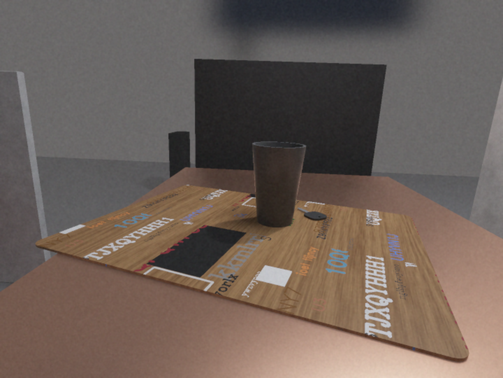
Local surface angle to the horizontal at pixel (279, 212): 84 deg
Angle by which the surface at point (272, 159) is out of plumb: 6 deg
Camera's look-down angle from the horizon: 15 deg
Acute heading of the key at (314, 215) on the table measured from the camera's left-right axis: 59 deg
